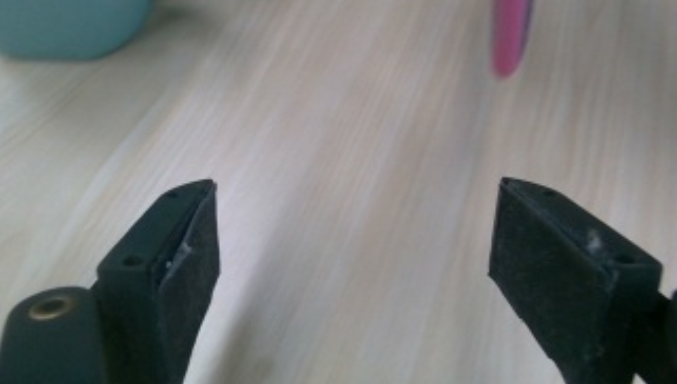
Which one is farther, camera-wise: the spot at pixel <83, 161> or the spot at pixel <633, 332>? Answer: the spot at pixel <83, 161>
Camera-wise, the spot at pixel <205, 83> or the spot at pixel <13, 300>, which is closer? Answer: the spot at pixel <13, 300>
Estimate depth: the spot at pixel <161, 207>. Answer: ~3.4 inches
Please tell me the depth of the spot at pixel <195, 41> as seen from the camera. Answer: ~7.5 inches
